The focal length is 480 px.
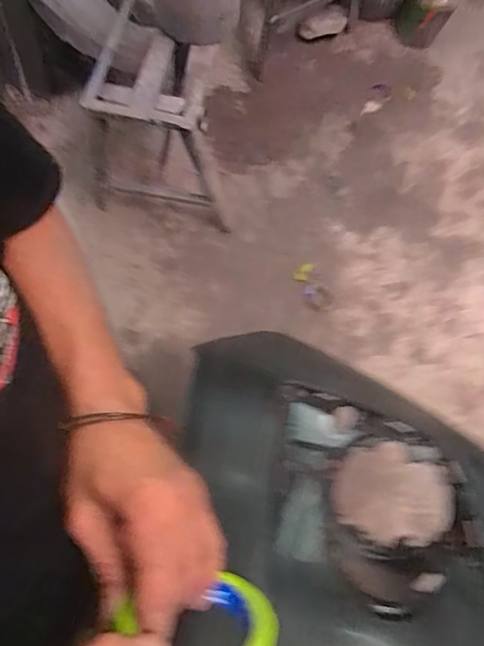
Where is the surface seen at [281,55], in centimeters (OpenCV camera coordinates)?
(14.5, -97.9, 171.1)

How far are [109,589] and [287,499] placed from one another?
0.775 ft

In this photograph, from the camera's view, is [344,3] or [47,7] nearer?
[47,7]

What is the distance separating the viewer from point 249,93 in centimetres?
166.1

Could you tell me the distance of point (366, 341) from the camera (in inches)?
57.68

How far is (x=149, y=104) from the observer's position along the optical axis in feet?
3.523

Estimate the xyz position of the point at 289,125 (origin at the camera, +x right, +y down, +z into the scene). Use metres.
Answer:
(0.172, -0.708, 1.680)

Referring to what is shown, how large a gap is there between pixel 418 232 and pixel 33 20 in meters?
1.233

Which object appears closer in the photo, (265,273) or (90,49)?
(90,49)

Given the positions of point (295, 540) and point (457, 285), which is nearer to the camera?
point (295, 540)

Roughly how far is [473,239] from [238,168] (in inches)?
32.27

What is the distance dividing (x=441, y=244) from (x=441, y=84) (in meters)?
0.597

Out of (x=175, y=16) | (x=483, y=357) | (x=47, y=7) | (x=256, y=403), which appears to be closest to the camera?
(x=256, y=403)

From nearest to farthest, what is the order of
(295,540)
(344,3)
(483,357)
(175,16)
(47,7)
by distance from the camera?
(295,540), (175,16), (47,7), (483,357), (344,3)

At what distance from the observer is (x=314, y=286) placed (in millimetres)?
1528

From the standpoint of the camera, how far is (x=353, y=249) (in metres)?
1.556

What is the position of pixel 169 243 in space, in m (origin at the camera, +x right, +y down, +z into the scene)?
(-0.228, -0.255, 1.515)

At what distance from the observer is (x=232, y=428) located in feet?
2.349

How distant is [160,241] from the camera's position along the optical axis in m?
1.511

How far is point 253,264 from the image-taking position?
1552 mm

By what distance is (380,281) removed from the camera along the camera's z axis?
1528mm

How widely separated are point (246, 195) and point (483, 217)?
790 millimetres

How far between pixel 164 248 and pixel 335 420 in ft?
3.355
